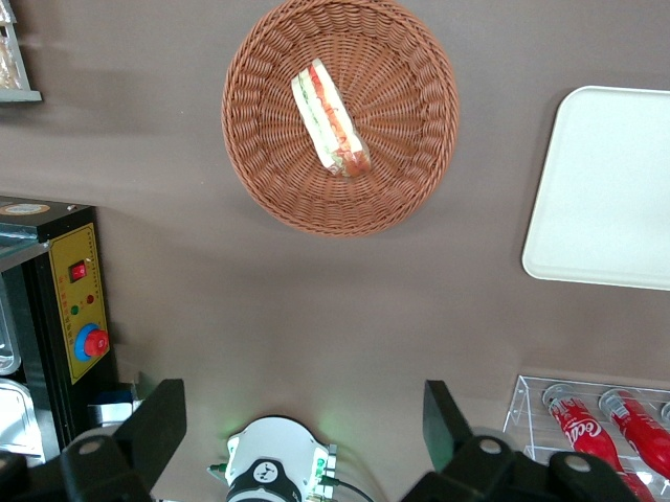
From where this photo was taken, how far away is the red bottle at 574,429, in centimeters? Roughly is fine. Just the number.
58
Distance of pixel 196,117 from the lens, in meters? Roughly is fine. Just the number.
0.56
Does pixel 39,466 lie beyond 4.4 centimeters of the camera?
Yes.
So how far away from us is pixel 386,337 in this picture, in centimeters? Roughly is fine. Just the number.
66
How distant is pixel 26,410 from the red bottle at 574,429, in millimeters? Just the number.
811
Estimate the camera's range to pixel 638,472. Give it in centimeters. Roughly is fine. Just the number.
66
